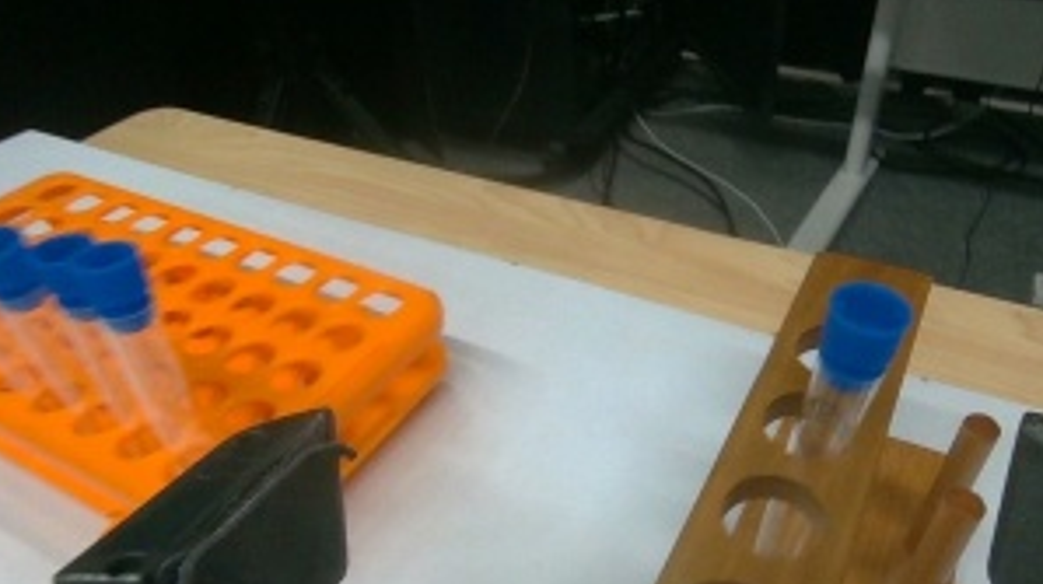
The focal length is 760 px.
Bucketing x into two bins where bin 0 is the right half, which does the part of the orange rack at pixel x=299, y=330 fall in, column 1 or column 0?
column 1

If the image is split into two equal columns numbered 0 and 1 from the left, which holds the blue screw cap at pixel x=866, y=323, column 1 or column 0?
column 1

